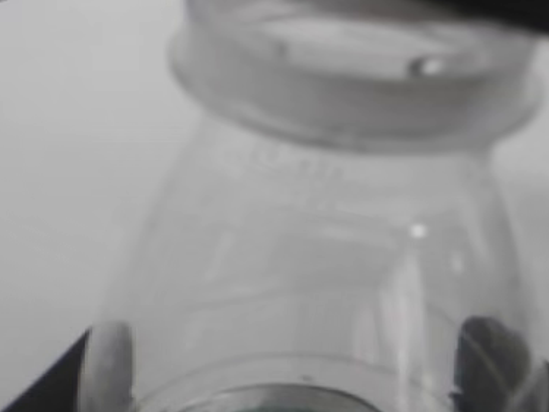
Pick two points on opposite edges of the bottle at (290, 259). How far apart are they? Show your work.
Real size ≈ 17.0 cm
Opposite edges: (132, 259), (517, 259)
Size in the image = 517 − 132 = 385 px
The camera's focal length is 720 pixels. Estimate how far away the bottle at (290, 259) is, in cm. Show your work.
Distance = focal length × real size / size in the image = 720 × 17.0 / 385 = 31.8 cm
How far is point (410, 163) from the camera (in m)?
0.389
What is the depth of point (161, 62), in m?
0.466
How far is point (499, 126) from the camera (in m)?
0.431
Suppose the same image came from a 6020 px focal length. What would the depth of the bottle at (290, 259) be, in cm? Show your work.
Distance = focal length × real size / size in the image = 6020 × 17.0 / 385 = 265.8 cm
